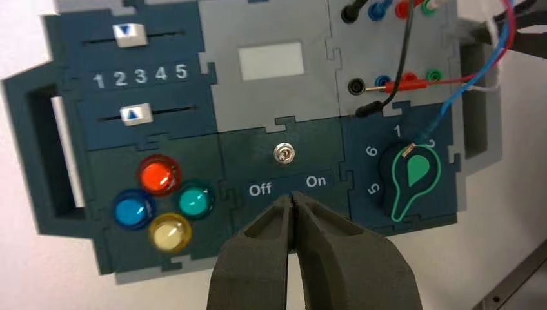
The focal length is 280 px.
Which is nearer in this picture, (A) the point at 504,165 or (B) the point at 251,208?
(B) the point at 251,208

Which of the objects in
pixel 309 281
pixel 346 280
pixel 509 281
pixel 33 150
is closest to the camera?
pixel 346 280

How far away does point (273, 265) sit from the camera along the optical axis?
72mm

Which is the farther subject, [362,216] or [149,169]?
[362,216]

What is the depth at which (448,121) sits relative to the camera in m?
0.242

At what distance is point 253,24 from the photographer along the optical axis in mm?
216

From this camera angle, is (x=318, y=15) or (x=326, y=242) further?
(x=318, y=15)

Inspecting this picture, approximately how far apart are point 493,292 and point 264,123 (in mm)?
387

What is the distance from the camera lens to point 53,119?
0.214 metres

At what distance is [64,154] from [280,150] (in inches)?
7.29

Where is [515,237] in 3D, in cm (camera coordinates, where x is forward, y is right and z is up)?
(34.7, 30.4, -10.2)

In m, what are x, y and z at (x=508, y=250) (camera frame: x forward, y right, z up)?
(0.349, 0.297, -0.119)

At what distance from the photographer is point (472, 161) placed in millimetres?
248

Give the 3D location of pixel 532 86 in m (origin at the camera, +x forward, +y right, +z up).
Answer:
(0.316, 0.296, 0.080)

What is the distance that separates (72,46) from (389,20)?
0.804 feet

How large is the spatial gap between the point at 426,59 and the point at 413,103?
0.038 metres

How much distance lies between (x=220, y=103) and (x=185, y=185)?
0.071 m

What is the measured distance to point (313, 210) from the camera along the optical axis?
0.113m

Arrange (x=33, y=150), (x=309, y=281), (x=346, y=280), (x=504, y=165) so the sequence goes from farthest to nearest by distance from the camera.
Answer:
(x=504, y=165) → (x=33, y=150) → (x=309, y=281) → (x=346, y=280)

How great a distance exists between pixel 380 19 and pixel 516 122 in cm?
23.0

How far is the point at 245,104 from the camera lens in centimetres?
22.2

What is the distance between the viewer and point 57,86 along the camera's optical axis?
20.5 centimetres

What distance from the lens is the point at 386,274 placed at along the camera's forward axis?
0.070m
